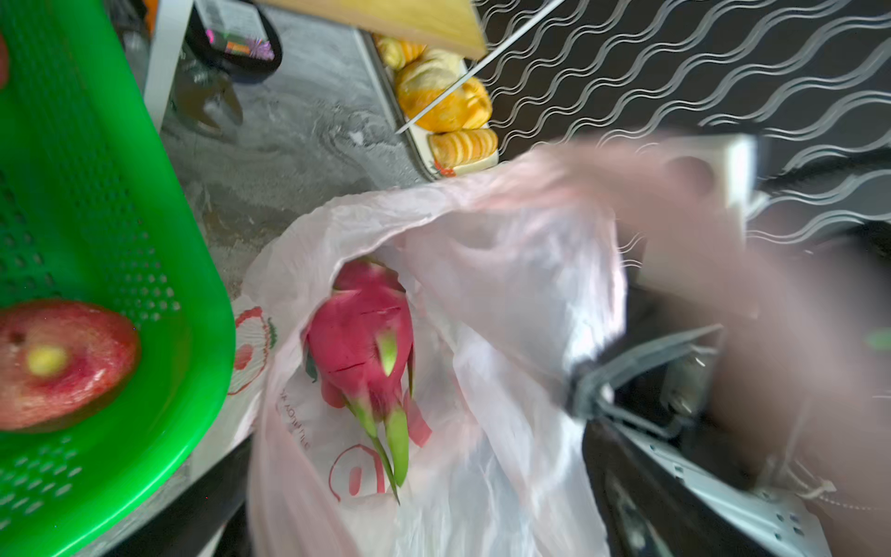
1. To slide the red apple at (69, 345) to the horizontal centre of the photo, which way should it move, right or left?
right
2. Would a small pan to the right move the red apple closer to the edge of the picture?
yes
